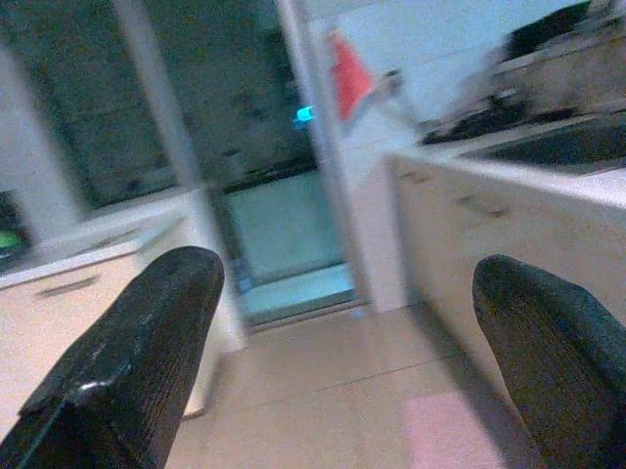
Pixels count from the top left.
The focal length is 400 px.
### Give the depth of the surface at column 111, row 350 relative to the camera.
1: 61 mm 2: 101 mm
1: 61 mm

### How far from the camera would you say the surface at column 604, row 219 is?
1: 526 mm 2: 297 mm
1: 526 mm

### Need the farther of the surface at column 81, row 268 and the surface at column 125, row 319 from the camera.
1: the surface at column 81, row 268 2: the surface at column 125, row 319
1: the surface at column 81, row 268

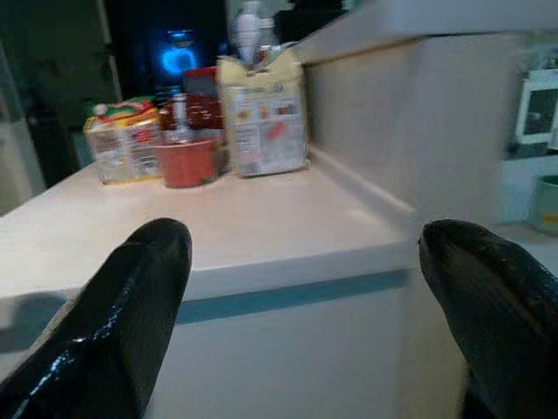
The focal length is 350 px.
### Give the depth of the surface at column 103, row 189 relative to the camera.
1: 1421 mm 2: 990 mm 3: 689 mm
3: 689 mm

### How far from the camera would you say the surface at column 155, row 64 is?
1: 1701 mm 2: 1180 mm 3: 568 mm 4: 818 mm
4: 818 mm

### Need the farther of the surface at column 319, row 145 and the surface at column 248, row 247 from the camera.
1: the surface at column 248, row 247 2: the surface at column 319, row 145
2: the surface at column 319, row 145

